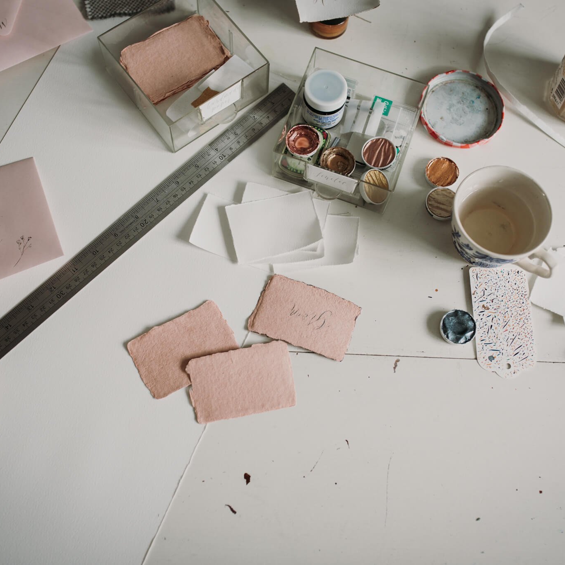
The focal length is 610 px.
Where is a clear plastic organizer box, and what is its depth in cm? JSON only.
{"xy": [354, 131], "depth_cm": 54.1}
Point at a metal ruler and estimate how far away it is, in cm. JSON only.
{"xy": [137, 221], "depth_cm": 52.9}
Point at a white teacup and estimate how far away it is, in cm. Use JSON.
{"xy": [502, 220], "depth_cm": 50.8}
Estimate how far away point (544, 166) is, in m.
0.557
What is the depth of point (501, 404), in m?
0.506
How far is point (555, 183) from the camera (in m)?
0.554
